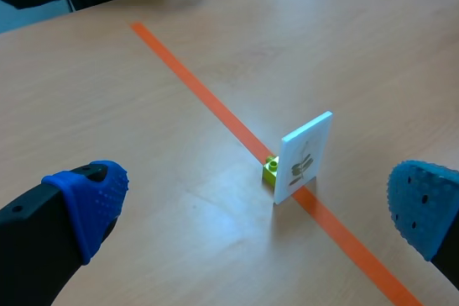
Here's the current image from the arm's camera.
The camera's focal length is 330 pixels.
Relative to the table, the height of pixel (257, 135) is 0.0 centimeters.
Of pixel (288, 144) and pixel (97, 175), pixel (288, 144) is lower.
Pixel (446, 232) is 22.0 centimeters above the table.
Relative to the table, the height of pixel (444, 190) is 22.7 centimeters.
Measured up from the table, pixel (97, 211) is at 21.4 centimeters.
